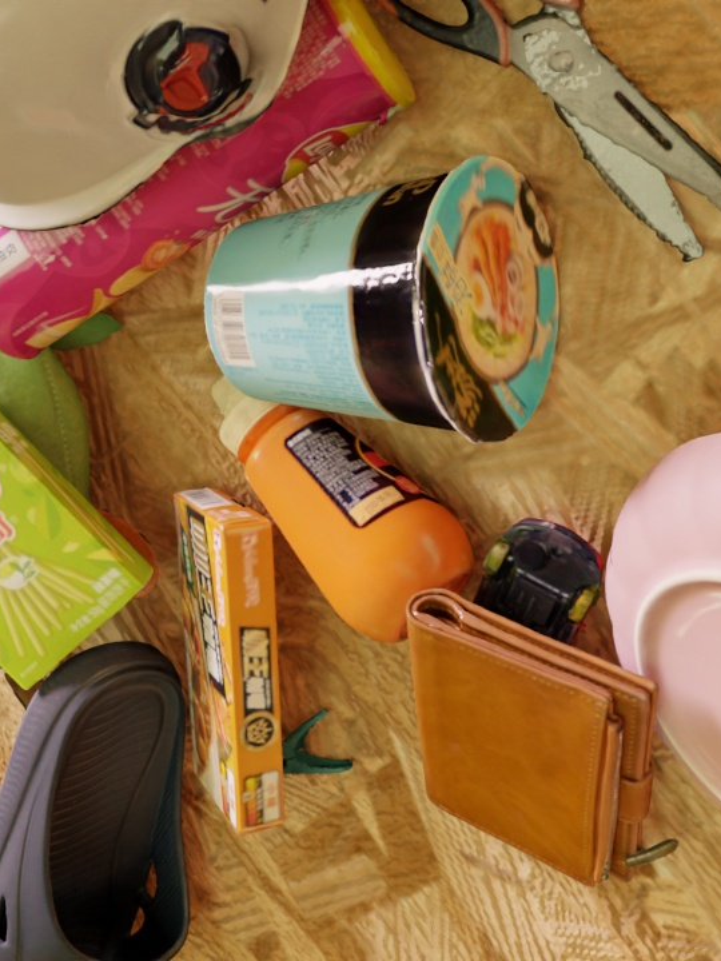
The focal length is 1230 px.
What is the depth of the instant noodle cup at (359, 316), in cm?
50.5
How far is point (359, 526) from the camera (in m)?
0.523
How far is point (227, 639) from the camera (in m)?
0.581
